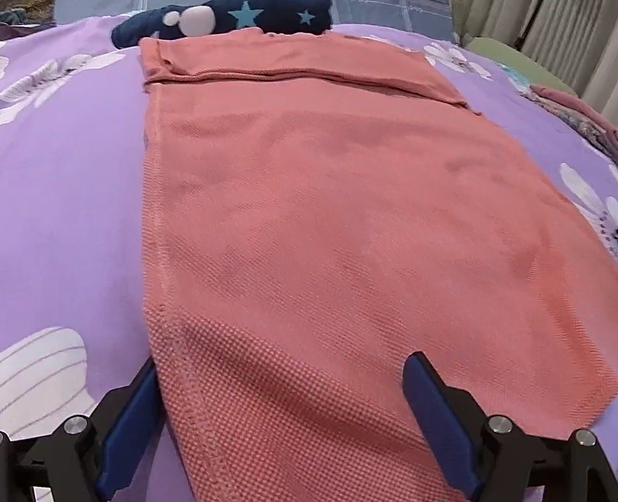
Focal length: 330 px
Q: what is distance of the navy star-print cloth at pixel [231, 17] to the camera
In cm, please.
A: 41.9cm.
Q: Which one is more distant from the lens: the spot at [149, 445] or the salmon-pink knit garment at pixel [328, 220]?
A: The salmon-pink knit garment at pixel [328, 220].
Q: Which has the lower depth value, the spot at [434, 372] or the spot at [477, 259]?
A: The spot at [434, 372].
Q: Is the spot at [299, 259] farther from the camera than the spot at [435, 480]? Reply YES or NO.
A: YES.
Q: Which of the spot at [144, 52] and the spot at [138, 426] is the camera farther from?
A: The spot at [144, 52].
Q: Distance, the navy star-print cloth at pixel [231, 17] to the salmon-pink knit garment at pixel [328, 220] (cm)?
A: 45.8cm.
